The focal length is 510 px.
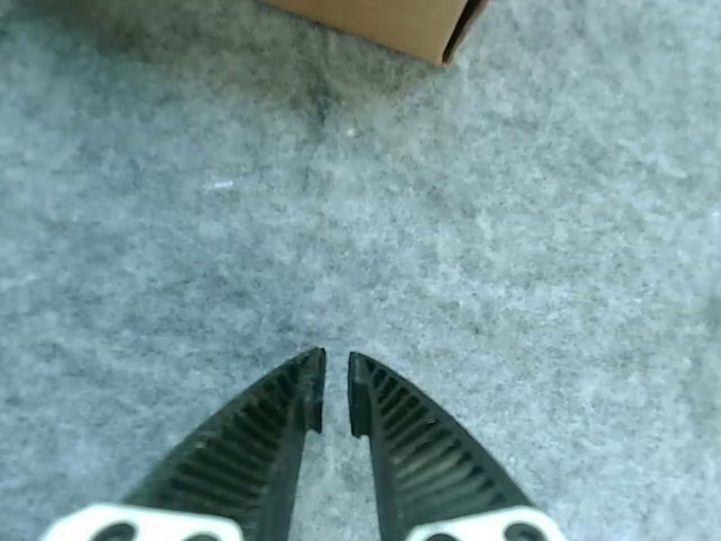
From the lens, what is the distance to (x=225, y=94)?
0.138 metres

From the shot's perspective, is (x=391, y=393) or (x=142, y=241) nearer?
(x=391, y=393)

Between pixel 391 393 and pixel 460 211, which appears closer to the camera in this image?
pixel 391 393

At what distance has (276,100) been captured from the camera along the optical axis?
139 mm

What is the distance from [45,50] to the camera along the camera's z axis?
13.5 cm

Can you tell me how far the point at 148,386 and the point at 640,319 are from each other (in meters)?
0.133

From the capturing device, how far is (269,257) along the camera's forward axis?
0.135 m

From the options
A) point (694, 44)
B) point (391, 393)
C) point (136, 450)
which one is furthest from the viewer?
point (694, 44)

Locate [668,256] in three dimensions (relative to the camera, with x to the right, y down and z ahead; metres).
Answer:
(0.084, -0.004, 0.145)

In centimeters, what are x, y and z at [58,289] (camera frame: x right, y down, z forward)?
(-7.9, 0.5, 12.9)

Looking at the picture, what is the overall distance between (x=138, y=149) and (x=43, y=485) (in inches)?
3.42

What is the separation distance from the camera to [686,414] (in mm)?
141

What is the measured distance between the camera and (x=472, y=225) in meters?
0.141

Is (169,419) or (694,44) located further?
(694,44)

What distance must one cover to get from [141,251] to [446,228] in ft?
0.265

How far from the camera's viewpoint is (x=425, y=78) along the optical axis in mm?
144

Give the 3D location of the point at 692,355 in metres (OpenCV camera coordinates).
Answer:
(0.090, 0.024, 0.143)

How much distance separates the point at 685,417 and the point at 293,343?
0.361ft

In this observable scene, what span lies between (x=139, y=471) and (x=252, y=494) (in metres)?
0.062

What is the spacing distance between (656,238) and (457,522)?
109 millimetres

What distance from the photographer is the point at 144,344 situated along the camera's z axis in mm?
129

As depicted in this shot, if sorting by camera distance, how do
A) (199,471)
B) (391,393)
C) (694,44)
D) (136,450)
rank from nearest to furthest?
1. (199,471)
2. (391,393)
3. (136,450)
4. (694,44)

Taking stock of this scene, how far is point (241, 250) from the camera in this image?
0.134 m
